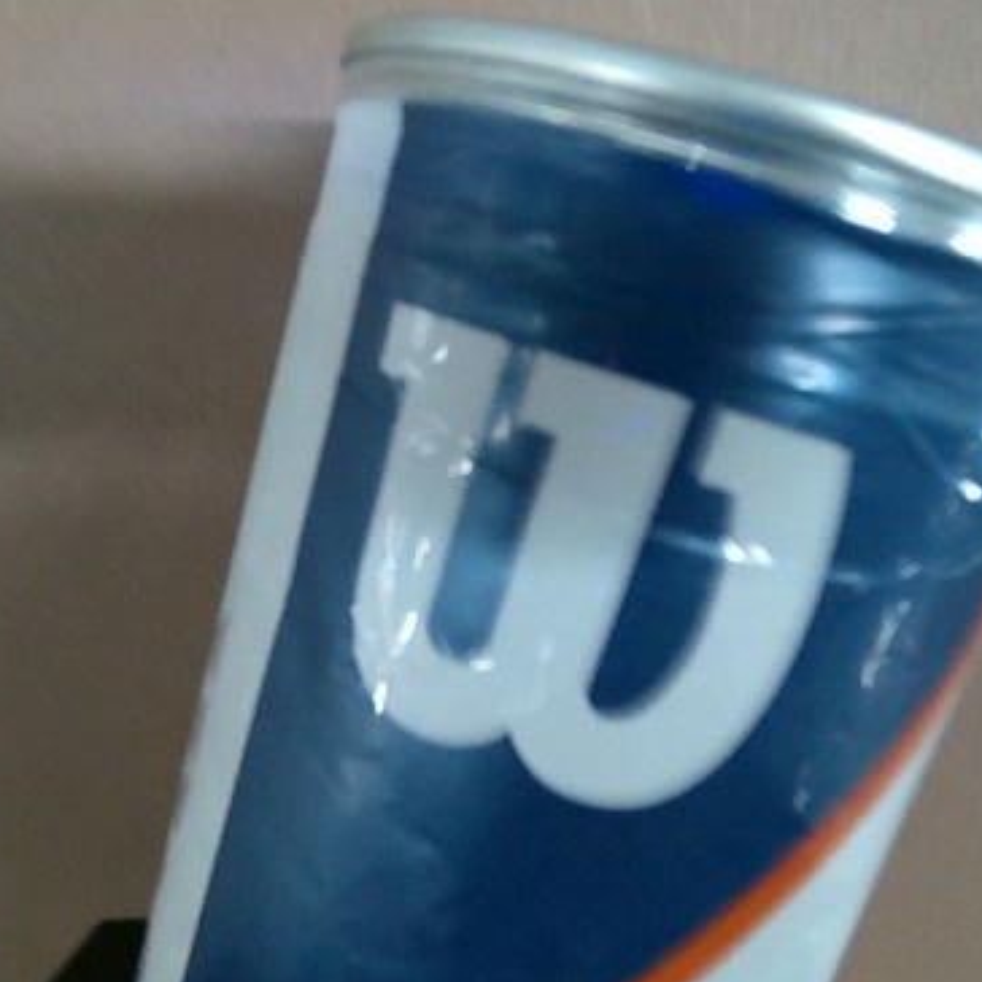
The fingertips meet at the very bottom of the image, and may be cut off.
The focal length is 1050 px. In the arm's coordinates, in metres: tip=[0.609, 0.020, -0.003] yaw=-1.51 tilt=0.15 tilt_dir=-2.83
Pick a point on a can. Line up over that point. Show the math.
Can: at (686, 368)
Spot straight below the gripper: (428, 942)
Offset right in the image ~ 0.027 m
Offset up in the image ~ 0.093 m
Image right, in the arm's axes = (cos(yaw), sin(yaw)) = (cos(-1.51), sin(-1.51)) = (0.061, -0.998)
Image up, in the arm's axes = (-sin(yaw), cos(yaw)) = (0.998, 0.061)
Move = offset right * image right + offset up * image up = 0.027 * (0.061, -0.998) + 0.093 * (0.998, 0.061) = (0.094, -0.021) m
Target = tip + move = (0.609, 0.020) + (0.094, -0.021) = (0.703, -0.001) m
Distance to move = sqrt(0.094**2 + (-0.021)**2) = 0.096 m
Lined up to begin with (within 0.02 m)? 0.096 >= 0.02, so no
